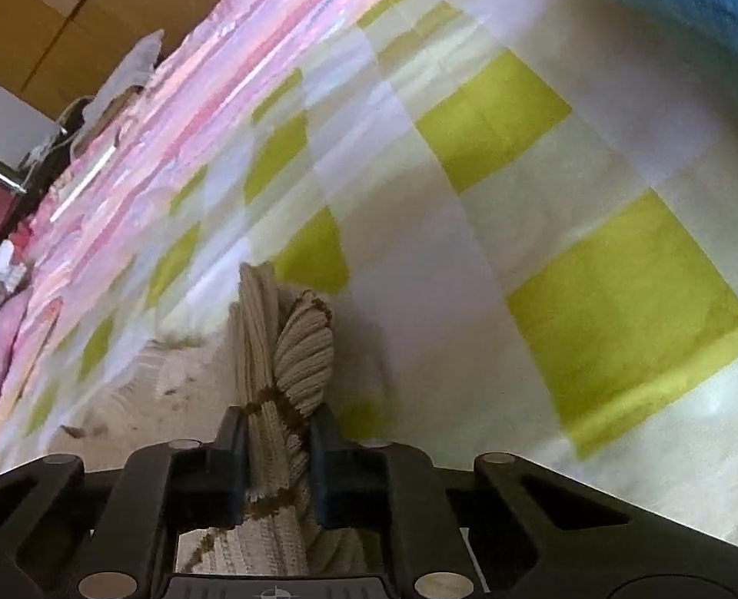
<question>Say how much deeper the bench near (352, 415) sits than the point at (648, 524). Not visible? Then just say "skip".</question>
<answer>skip</answer>
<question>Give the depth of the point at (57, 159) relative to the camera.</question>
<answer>Around 137.2 cm.</answer>
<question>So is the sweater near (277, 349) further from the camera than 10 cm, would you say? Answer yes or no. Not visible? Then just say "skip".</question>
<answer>Yes.</answer>
